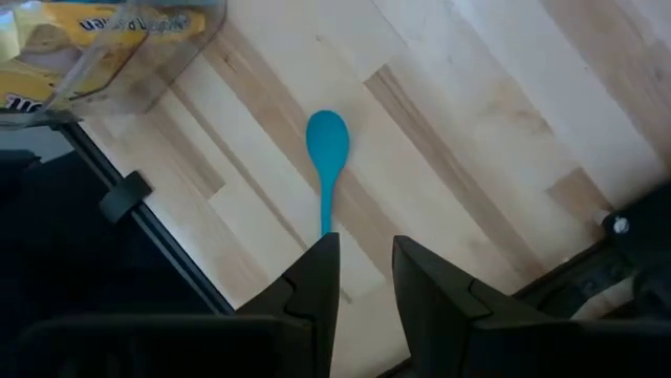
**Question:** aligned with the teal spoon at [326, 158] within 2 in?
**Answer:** yes

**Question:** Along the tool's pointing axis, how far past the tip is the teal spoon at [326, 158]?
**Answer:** 17.8 cm

